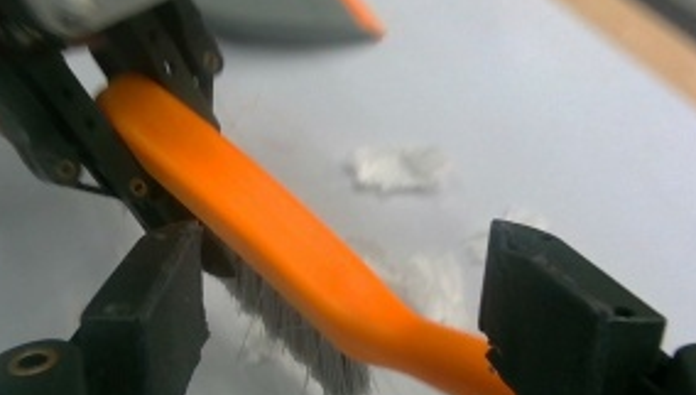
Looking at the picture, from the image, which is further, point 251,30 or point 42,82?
point 251,30

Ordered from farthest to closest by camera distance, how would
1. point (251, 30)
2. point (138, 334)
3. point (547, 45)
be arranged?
point (547, 45)
point (251, 30)
point (138, 334)

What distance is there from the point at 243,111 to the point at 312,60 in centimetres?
7.0

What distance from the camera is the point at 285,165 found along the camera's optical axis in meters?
0.316

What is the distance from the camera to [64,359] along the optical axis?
62 mm

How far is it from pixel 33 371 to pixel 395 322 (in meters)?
0.091

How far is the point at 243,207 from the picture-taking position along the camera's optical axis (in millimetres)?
142

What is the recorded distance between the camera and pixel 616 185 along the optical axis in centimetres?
34.1

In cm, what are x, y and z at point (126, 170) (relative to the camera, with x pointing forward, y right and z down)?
(15.1, -6.5, -0.8)

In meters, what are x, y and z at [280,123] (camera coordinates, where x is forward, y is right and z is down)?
(0.336, -0.043, -0.046)

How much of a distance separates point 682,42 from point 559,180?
0.764 ft

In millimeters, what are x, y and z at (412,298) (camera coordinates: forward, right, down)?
(264, 31, 50)

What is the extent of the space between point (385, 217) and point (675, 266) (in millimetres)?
161

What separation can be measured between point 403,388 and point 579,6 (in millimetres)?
396

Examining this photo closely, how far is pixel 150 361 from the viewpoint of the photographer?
0.066 m

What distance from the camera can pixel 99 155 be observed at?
145 mm

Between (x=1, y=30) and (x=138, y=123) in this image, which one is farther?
(x=138, y=123)

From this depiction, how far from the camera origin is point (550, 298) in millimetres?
81

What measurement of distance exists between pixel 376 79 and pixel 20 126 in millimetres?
270

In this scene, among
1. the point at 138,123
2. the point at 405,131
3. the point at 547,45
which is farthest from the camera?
the point at 547,45

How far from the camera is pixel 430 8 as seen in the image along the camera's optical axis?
43.3 centimetres

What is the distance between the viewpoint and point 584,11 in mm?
490

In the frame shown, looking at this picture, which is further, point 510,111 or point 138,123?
point 510,111
